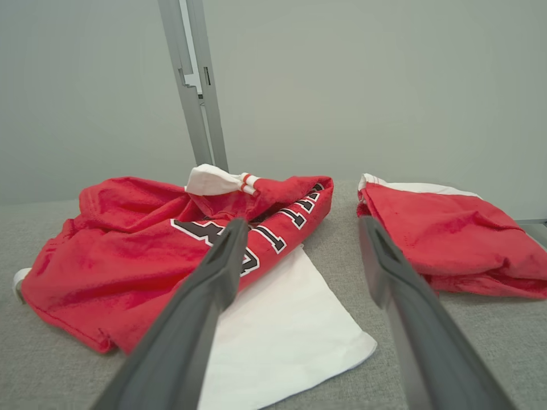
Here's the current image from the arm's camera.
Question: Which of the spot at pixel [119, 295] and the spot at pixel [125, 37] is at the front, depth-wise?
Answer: spot at pixel [119, 295]

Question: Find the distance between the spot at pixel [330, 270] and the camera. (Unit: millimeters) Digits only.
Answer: 267

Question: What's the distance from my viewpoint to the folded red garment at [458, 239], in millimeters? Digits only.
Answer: 240

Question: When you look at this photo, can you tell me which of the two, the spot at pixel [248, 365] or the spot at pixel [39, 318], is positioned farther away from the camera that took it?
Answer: spot at pixel [39, 318]

